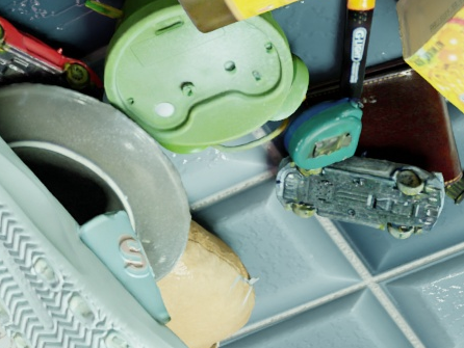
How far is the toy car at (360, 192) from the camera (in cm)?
68.9
